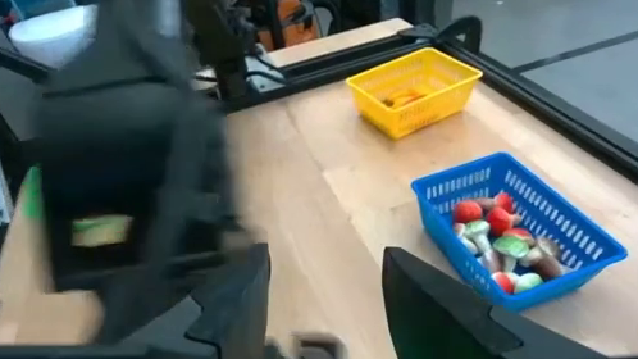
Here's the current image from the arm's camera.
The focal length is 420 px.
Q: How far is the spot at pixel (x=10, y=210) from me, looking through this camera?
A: 0.554 m
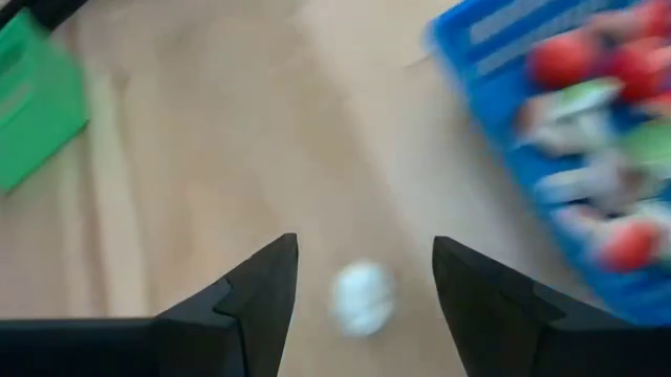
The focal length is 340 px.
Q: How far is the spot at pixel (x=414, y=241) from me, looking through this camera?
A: 0.190 m
